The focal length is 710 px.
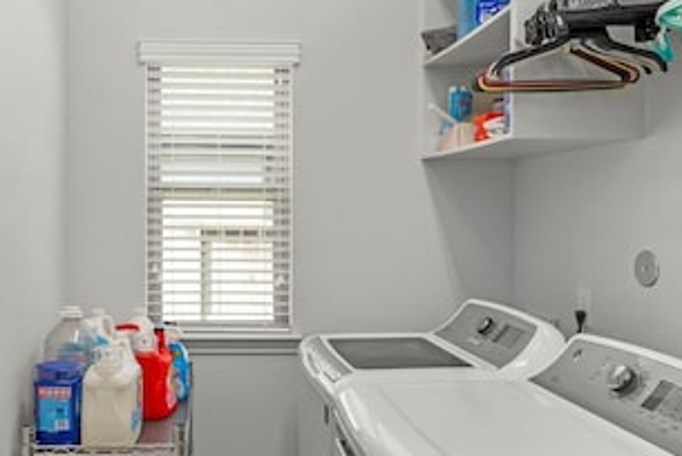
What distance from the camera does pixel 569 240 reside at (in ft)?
7.89

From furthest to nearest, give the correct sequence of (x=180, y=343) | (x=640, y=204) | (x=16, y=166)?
(x=180, y=343) > (x=640, y=204) > (x=16, y=166)

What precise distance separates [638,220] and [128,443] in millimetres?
1475

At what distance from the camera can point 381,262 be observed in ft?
9.02

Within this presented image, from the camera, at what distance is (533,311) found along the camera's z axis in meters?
2.63

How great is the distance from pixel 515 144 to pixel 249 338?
1.20m

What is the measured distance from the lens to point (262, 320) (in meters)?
2.68

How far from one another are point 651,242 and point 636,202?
0.12 metres

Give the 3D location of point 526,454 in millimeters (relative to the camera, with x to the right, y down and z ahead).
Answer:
(308, 387, 1293)

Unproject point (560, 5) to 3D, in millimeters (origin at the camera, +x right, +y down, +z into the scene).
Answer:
(492, -514, 1704)

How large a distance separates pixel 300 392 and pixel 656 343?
1.03 meters

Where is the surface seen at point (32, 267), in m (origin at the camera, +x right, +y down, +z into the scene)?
(-0.88, 0.11, 1.90)

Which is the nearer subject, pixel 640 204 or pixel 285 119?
pixel 640 204

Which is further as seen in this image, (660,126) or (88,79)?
(88,79)

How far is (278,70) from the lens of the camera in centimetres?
266

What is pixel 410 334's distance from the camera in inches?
102

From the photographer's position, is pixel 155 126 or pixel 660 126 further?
pixel 155 126

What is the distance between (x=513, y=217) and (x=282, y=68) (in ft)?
3.44

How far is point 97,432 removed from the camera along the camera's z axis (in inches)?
70.3

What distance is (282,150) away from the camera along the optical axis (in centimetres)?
268

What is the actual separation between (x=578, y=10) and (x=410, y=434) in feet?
3.11

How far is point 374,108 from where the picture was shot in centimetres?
273

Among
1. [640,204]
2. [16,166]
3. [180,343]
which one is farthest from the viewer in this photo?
[180,343]
